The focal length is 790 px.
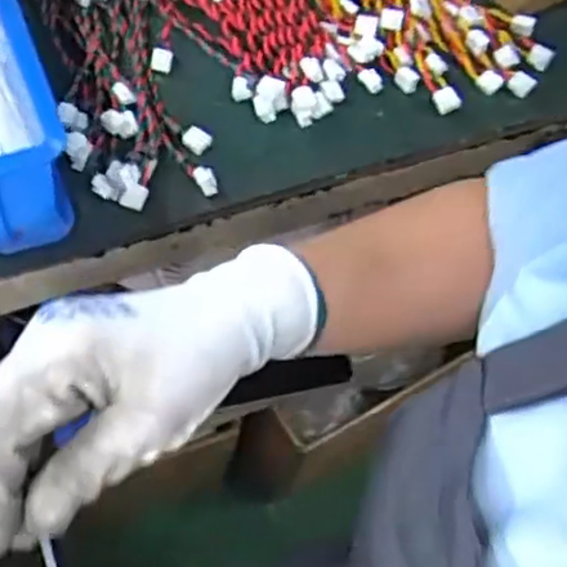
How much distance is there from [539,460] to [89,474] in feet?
0.527

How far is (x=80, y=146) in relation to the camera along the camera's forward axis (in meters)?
0.463

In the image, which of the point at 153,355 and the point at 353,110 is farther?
the point at 353,110

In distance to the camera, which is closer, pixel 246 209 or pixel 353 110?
pixel 246 209

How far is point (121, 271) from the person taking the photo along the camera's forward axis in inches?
18.76

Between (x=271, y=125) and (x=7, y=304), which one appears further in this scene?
(x=271, y=125)

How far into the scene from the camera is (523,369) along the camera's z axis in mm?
298

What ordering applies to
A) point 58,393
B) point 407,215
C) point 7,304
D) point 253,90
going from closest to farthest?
point 58,393, point 407,215, point 7,304, point 253,90

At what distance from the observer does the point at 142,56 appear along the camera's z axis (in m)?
0.528

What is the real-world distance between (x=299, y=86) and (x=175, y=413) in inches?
11.09

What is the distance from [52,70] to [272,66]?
0.483 feet

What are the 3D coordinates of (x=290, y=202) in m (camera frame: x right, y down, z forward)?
(0.004, -0.051, 0.495)

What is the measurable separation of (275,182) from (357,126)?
0.080 meters

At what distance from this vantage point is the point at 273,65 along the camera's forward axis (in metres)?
0.540

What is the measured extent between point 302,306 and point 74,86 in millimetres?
247

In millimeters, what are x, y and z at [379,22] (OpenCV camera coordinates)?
(66, -181, 551)

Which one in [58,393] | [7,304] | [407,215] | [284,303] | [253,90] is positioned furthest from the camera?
[253,90]

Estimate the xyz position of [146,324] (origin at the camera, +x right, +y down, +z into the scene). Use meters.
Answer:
(-0.053, 0.016, 0.302)

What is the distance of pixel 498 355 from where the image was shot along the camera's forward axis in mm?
311

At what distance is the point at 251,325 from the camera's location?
33.2 cm

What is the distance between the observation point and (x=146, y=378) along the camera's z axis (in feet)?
0.965

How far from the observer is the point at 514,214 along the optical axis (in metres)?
0.394

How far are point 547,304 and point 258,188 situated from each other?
219 mm
